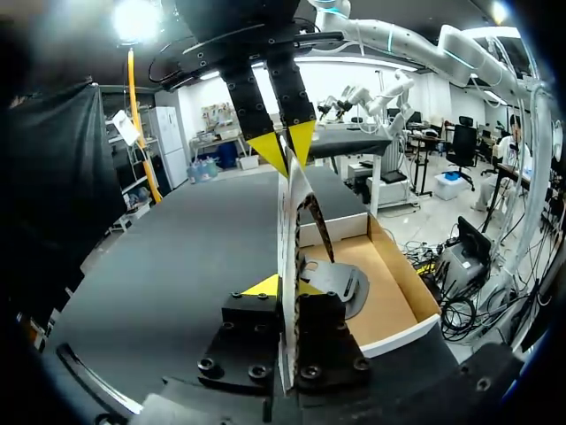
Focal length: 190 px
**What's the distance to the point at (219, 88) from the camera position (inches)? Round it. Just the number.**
159

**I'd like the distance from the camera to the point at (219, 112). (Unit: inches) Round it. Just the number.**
170

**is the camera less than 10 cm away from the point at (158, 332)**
No.

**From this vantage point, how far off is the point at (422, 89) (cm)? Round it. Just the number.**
376

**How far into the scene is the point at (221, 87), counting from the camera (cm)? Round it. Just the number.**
403

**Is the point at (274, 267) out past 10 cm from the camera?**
Yes.

